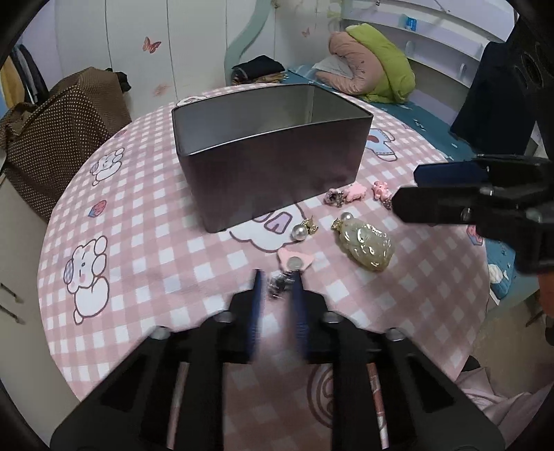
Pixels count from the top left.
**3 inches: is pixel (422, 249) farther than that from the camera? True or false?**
True.

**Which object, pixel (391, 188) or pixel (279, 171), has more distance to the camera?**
Pixel (391, 188).

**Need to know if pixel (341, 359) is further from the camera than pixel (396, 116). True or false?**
False.

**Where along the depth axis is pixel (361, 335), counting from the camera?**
2.6 inches.

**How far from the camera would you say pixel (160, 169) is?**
8.0 inches.

